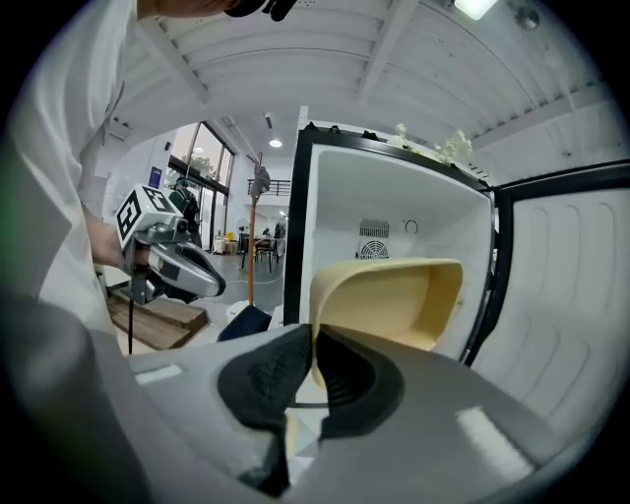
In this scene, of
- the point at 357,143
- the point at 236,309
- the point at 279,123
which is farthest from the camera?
the point at 279,123

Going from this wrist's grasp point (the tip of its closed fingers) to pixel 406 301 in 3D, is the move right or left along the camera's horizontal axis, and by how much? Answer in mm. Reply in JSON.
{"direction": "right", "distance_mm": 115}

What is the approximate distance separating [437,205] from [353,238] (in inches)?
9.18

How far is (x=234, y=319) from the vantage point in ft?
1.546

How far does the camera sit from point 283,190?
229.32 inches

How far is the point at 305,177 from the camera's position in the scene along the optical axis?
173 millimetres

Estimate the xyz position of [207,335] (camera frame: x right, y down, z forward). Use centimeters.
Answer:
(-121.0, 94.9, 131.5)

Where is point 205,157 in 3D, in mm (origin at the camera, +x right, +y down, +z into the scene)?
(-3595, -3056, 3721)

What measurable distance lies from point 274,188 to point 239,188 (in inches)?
55.71

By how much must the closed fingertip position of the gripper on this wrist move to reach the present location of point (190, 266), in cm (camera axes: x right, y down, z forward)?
(-14.4, -3.4, 4.2)

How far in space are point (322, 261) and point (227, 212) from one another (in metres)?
6.284

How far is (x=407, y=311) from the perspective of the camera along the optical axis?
0.516 ft

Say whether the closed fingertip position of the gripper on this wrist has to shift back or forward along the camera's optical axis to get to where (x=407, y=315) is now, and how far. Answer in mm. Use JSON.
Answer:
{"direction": "forward", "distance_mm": 51}

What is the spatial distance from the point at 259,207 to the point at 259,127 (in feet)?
9.707

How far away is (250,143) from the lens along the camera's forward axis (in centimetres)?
484.4

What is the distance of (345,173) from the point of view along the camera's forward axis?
9.12 inches

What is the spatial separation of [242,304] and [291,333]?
164.4 centimetres

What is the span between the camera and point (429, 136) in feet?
5.238

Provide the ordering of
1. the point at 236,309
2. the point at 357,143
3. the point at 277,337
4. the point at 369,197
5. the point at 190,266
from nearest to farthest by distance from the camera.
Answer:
the point at 277,337, the point at 190,266, the point at 357,143, the point at 369,197, the point at 236,309

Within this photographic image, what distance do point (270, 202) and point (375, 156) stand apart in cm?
622.3

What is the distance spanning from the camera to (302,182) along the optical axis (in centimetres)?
17.3

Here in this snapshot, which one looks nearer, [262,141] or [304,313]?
[304,313]

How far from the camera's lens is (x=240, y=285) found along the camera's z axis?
2686 mm

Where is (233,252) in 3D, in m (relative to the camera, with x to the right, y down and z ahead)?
(-2.916, 0.071, 4.928)

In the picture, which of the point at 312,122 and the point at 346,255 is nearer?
the point at 346,255

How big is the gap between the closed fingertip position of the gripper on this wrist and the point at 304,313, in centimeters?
9.1

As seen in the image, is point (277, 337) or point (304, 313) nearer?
point (277, 337)
